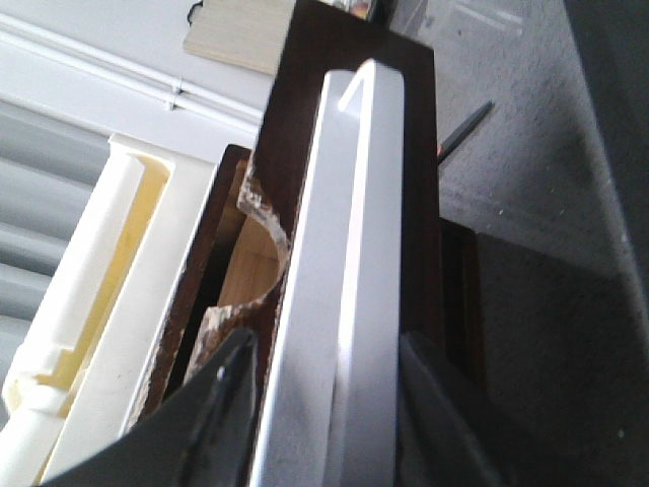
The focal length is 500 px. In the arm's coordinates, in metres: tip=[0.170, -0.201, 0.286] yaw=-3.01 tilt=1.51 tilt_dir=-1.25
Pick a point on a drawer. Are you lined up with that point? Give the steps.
Drawer: pixel (340, 255)
Where the gripper would land if it went straight down: (323, 365)
Error right in the image: about 0.018 m
Error up in the image: about 0.018 m
Image right, in the arm's axes = (cos(yaw), sin(yaw)) = (cos(-3.01), sin(-3.01)) = (-0.991, -0.131)
Image up, in the arm's axes = (-sin(yaw), cos(yaw)) = (0.131, -0.991)
Move = error right * image right + error up * image up = 0.018 * (-0.991, -0.131) + 0.018 * (0.131, -0.991) = (-0.015, -0.020) m
Target = tip + move = (0.170, -0.201) + (-0.015, -0.020) = (0.155, -0.221) m
Length of the move = sqrt((-0.015)^2 + (-0.020)^2) = 0.025 m
Lined up (within 0.02 m)? 0.025 >= 0.02, so no
